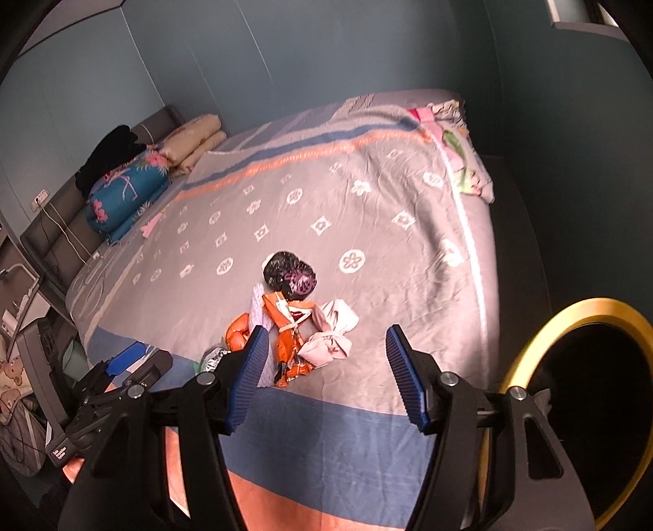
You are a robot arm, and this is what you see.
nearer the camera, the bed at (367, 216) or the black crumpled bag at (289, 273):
The black crumpled bag
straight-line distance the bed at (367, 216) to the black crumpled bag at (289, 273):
0.187 meters
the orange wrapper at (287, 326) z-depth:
0.315 meters
